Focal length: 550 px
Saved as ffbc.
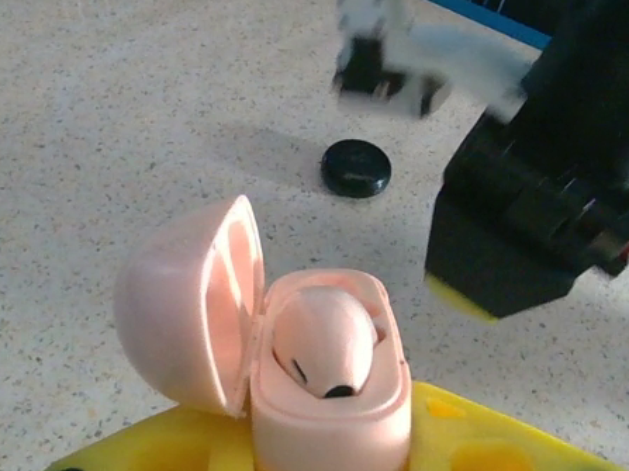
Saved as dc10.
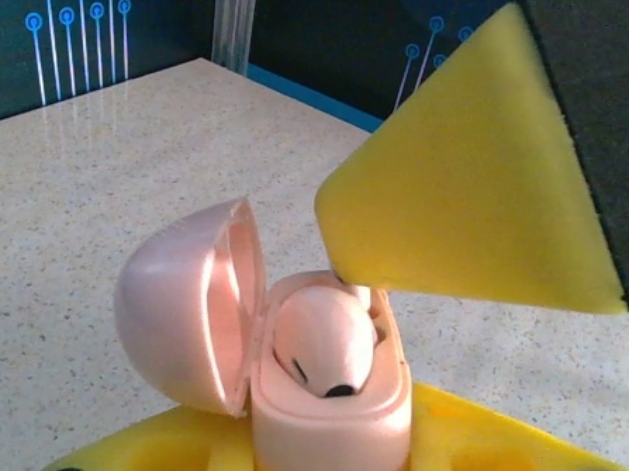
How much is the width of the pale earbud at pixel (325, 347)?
1.3 cm

